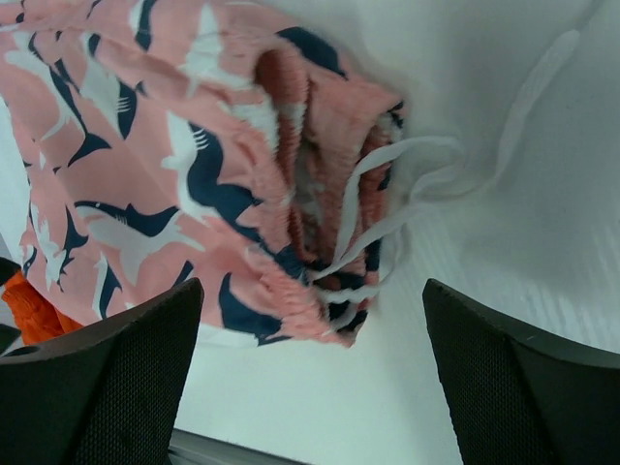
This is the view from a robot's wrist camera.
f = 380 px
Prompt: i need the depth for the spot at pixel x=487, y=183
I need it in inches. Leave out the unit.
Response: 6

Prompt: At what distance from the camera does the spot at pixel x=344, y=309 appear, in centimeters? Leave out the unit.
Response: 21

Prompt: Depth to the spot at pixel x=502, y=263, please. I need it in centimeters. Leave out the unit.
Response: 17

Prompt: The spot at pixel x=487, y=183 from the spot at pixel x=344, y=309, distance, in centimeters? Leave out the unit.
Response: 10

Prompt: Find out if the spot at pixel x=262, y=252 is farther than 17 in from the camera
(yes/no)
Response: no

